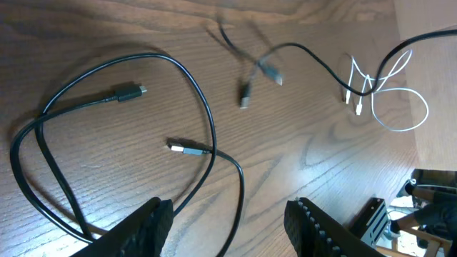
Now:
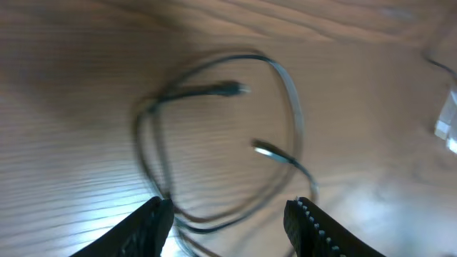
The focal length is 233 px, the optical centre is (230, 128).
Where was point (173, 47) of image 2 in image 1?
[46, 56]
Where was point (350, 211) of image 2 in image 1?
[277, 183]
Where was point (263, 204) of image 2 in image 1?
[191, 199]
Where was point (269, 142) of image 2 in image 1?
[185, 137]
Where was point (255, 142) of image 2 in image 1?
[169, 141]
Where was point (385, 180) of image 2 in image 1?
[307, 148]
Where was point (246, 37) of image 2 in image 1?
[136, 34]
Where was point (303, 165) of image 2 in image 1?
[225, 152]
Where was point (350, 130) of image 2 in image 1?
[266, 109]
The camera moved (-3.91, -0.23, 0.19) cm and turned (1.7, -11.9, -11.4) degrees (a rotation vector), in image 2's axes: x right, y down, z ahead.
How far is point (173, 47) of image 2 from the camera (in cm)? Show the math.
Same point in image 1: (46, 56)
Lens distortion: small
With the camera's turn undone = (46, 56) rotated by (-1.7, 11.9, 11.4) degrees = (130, 45)
Disparity in x = 130 - 173 = -43 px
Pixels from centre = 130 - 230 = -100 px
Depth = (focal length · move right - pixels from centre · move ahead) / disparity = (233 · (-3.91) - (-100) · 0.19) / (-43) = (-911.03 - (-19)) / (-43) = -892.03 / (-43) = 20.7 cm
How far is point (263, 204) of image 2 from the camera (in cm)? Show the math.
Same point in image 1: (191, 199)
Lens distortion: small
With the camera's turn undone = (191, 199) rotated by (-1.7, 11.9, 11.4) degrees = (226, 201)
Disparity in x = 226 - 263 = -37 px
Pixels from centre = 226 - 230 = -4 px
Depth = (focal length · move right - pixels from centre · move ahead) / disparity = (233 · (-3.91) - (-4) · 0.19) / (-37) = (-911.03 - (-0.76)) / (-37) = -910.27 / (-37) = 24.6 cm
